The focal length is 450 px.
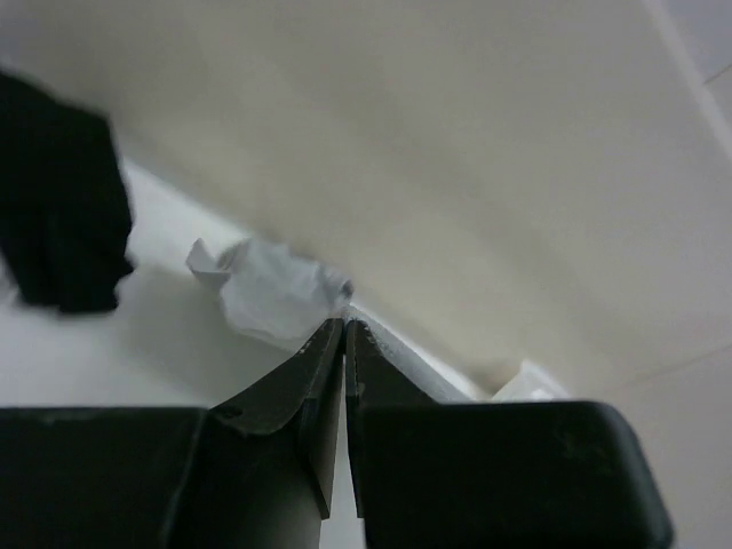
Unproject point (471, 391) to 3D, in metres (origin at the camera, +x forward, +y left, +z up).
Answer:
(0.866, -0.223, -0.216)

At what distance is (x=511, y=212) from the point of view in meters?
0.635

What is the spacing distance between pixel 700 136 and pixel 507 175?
0.766 ft

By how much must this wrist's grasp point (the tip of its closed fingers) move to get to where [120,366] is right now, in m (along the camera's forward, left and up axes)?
(0.276, 0.223, -0.066)

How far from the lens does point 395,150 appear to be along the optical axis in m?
0.576

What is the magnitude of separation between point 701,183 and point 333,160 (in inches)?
19.43

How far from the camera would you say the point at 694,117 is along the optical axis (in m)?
0.530

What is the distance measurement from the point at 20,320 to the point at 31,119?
0.183 meters

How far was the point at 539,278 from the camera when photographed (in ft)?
2.377

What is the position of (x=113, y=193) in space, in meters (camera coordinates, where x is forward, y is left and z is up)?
(0.445, 0.245, 0.088)

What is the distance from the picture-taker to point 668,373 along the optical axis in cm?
88.9

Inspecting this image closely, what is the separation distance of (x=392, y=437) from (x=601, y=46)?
585 millimetres

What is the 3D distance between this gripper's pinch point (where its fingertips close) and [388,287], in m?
0.616

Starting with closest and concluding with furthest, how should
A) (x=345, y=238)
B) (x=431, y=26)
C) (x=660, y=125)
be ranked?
(x=431, y=26)
(x=660, y=125)
(x=345, y=238)

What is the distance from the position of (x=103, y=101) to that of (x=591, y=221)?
67.8 centimetres

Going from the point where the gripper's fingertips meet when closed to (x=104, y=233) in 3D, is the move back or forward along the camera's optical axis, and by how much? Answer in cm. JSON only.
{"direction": "forward", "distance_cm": 28.0}

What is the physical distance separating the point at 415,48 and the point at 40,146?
38.6 cm

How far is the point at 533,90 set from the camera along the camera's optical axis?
51.5 centimetres

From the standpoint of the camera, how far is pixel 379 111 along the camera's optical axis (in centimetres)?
54.1

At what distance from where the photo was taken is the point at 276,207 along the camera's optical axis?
2.144 feet

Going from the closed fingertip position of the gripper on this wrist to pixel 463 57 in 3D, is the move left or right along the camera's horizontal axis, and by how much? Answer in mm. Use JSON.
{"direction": "right", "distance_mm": 123}

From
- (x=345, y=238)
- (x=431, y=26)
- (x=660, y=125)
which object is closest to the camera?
(x=431, y=26)

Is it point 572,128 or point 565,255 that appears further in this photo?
point 565,255

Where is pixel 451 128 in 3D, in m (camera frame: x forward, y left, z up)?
(0.550, -0.116, 0.188)

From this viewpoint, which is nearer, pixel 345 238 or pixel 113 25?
pixel 113 25

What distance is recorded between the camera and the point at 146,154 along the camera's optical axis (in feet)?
1.917
